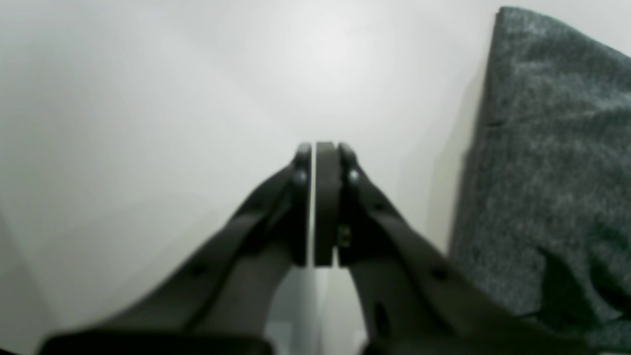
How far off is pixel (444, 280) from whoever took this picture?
Approx. 6.1 cm.

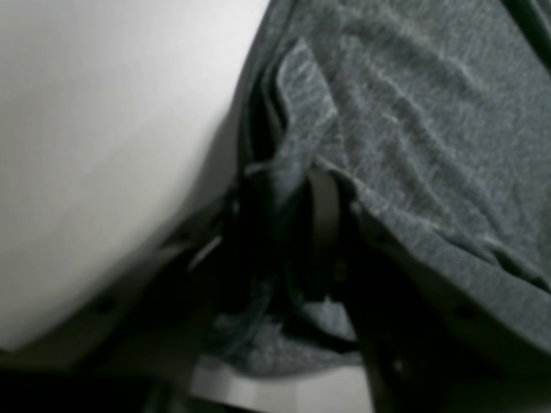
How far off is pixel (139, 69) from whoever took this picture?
Approx. 9.8 cm.

